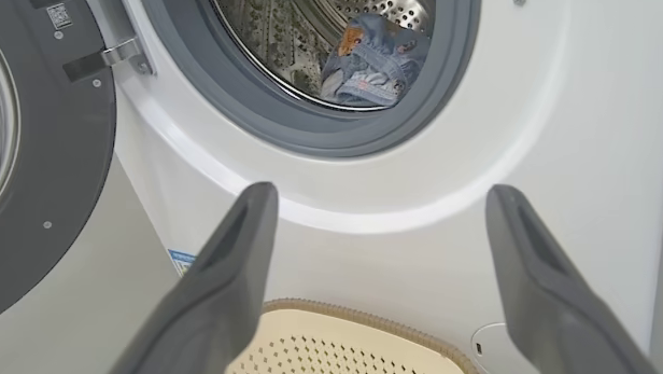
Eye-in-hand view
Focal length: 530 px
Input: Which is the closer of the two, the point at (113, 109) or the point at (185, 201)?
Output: The point at (113, 109)
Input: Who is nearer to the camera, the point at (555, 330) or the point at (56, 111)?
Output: The point at (555, 330)
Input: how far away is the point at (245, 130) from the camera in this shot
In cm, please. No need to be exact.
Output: About 55 centimeters
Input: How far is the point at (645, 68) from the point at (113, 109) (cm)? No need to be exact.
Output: About 48 centimeters
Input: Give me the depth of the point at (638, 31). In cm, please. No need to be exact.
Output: About 30 centimeters
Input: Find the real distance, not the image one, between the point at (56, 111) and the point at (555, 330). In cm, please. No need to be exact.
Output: About 53 centimeters
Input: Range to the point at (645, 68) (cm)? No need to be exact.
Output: About 31 centimeters
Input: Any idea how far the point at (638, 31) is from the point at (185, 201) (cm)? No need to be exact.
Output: About 50 centimeters
